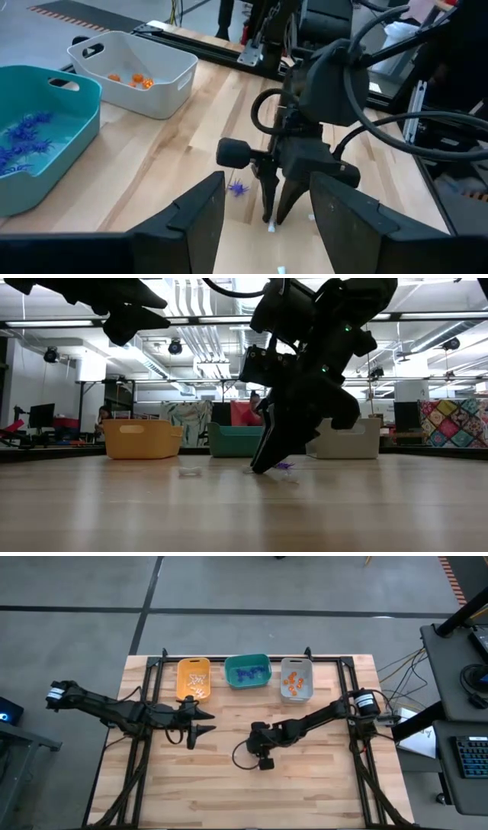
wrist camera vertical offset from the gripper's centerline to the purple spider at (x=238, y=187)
140mm down.
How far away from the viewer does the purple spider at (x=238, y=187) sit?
372mm.
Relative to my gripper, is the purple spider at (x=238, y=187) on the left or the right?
Left.
